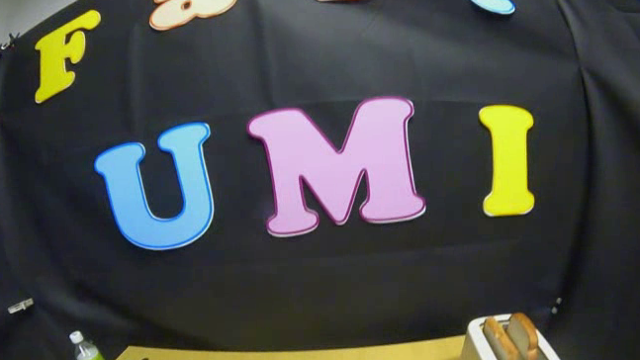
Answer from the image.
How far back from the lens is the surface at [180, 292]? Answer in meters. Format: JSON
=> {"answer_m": 0.737}
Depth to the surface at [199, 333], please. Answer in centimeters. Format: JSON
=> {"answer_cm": 74.3}
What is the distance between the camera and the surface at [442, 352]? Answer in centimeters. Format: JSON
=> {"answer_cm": 61.0}
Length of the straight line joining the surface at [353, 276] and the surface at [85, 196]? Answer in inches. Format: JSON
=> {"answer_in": 29.9}
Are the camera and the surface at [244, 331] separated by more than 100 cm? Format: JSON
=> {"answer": false}
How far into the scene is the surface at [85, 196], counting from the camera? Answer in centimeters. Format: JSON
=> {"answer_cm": 73.1}
